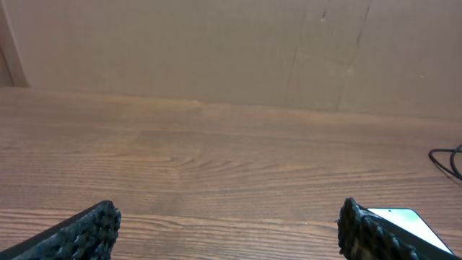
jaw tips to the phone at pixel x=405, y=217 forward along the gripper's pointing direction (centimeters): 15.9
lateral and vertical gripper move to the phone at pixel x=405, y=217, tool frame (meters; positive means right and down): [0.235, 0.171]
